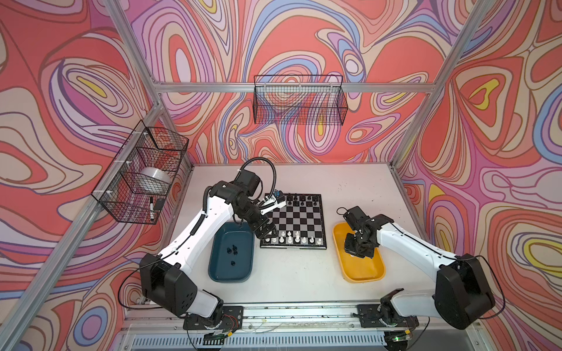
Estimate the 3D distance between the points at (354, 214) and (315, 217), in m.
0.310
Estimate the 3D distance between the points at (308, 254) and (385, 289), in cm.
31.0
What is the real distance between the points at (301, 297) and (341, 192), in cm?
55.3
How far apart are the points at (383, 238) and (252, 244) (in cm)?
49.2
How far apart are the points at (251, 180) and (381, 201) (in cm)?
75.1
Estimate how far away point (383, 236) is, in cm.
58.6
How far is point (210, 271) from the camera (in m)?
0.793
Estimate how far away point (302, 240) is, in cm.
91.5
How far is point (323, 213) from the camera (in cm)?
101.5
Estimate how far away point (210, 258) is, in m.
0.822
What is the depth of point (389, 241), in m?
0.572
